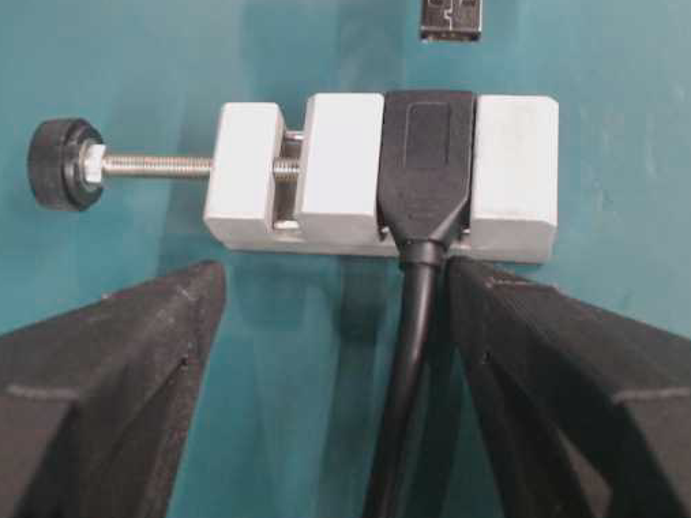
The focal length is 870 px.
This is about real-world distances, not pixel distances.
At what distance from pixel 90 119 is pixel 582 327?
0.440 feet

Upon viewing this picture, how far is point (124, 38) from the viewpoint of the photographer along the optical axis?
0.212 meters

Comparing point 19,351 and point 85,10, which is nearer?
point 19,351

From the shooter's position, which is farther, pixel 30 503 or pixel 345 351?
pixel 345 351

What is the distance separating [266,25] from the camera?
0.208 m

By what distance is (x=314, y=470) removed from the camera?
0.551ft

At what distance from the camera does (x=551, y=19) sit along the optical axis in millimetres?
197

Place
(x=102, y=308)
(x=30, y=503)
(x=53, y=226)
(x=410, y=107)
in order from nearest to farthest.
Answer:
(x=30, y=503)
(x=102, y=308)
(x=410, y=107)
(x=53, y=226)

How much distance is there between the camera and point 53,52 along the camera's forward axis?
0.214 metres

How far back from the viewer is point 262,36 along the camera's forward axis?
0.678 ft

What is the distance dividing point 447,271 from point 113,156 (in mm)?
80

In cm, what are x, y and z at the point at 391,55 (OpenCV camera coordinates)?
(1.1, -4.7, 20.0)

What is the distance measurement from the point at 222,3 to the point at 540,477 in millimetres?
139

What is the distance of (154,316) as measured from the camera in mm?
125

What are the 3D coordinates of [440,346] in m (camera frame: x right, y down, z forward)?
(0.019, 0.017, 0.173)

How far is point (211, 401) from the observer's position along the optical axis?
0.577 feet

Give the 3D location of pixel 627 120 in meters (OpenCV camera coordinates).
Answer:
(0.060, -0.029, 0.185)

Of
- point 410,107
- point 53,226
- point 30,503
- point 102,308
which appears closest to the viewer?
point 30,503

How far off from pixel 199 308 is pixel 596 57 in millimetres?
105

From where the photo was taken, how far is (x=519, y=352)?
122 mm

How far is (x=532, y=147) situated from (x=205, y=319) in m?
0.066

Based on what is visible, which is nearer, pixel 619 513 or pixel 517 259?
pixel 619 513

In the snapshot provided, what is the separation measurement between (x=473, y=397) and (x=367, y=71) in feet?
0.278
